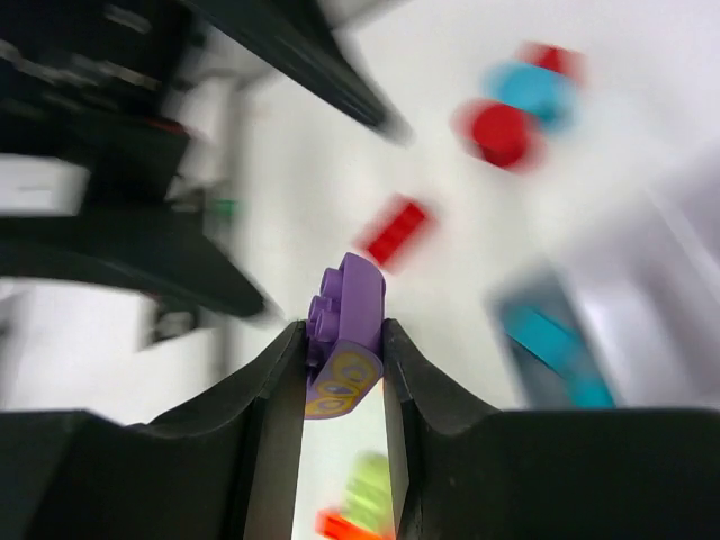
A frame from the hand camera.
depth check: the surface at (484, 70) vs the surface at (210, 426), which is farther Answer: The surface at (484, 70)
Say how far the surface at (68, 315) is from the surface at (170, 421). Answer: 28.3 in
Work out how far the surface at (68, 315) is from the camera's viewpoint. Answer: 25.9 in
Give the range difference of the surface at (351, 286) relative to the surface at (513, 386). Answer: -6.8 in
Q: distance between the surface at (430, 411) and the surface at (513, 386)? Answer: 10.1 in
